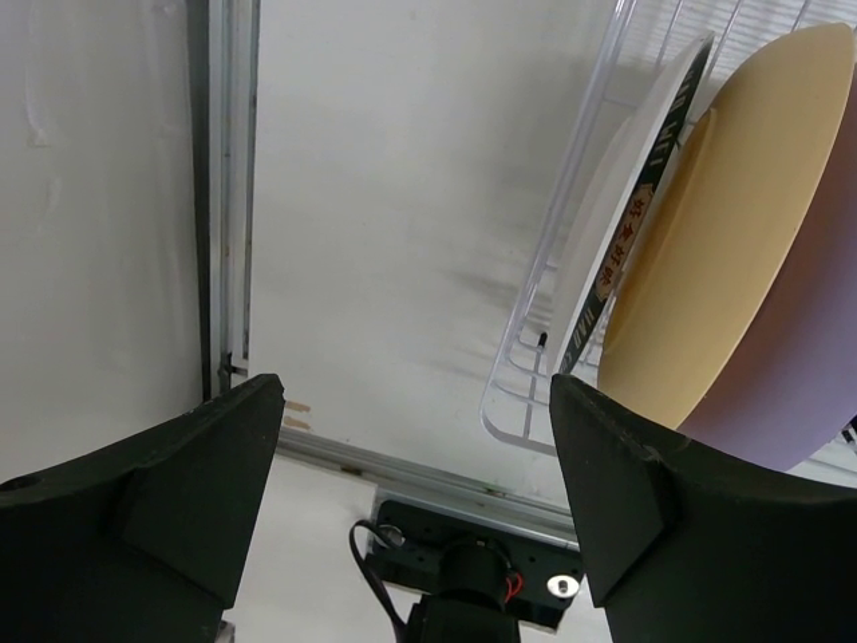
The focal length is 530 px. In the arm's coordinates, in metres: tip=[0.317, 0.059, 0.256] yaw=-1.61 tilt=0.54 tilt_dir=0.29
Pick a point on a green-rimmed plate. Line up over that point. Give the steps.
Green-rimmed plate: pixel (624, 236)
Where the gripper would land: (489, 224)
Error right in the picture ≈ 0.065 m
Error up in the picture ≈ 0.030 m (measured parallel to the ground, though from here the point appears below the landing spot)
Picture right, in the arm's axes = (cos(yaw), sin(yaw)) = (cos(-1.61), sin(-1.61)) = (-0.039, -0.999)
Picture up, in the arm's axes = (-sin(yaw), cos(yaw)) = (0.999, -0.039)
Move = error right × picture right + error up × picture up = 0.065 × (-0.039, -0.999) + 0.030 × (0.999, -0.039) = (0.027, -0.066) m
Goal = tip + move = (0.317, 0.059) + (0.027, -0.066) = (0.344, -0.007) m
Distance to move = √(0.027² + (-0.066)²) = 0.071 m
Lined up to begin with (within 0.02 m)? 0.071 ≥ 0.02, so no
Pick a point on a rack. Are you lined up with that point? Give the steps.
Rack: pixel (536, 363)
Where the gripper would land: (489, 224)
Error right in the picture ≈ 0.040 m
Error up in the picture ≈ -0.107 m
Picture right, in the arm's axes = (cos(yaw), sin(yaw)) = (cos(-1.61), sin(-1.61)) = (-0.039, -0.999)
Picture up, in the arm's axes = (-sin(yaw), cos(yaw)) = (0.999, -0.039)
Move = error right × picture right + error up × picture up = 0.040 × (-0.039, -0.999) + (-0.107) × (0.999, -0.039) = (-0.108, -0.036) m
Goal = tip + move = (0.317, 0.059) + (-0.108, -0.036) = (0.209, 0.023) m
Distance to move = √((-0.108)² + (-0.036)²) = 0.114 m
Lined up (within 0.02 m)? 0.114 ≥ 0.02, so no
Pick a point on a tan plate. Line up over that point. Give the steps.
Tan plate: pixel (723, 228)
Where the gripper would land: (489, 224)
Error right in the picture ≈ 0.094 m
Error up in the picture ≈ 0.037 m
Picture right, in the arm's axes = (cos(yaw), sin(yaw)) = (cos(-1.61), sin(-1.61)) = (-0.039, -0.999)
Picture up, in the arm's axes = (-sin(yaw), cos(yaw)) = (0.999, -0.039)
Move = error right × picture right + error up × picture up = 0.094 × (-0.039, -0.999) + 0.037 × (0.999, -0.039) = (0.033, -0.095) m
Goal = tip + move = (0.317, 0.059) + (0.033, -0.095) = (0.350, -0.036) m
Distance to move = √(0.033² + (-0.095)²) = 0.101 m
Lined up to begin with (within 0.02 m)? 0.101 ≥ 0.02, so no
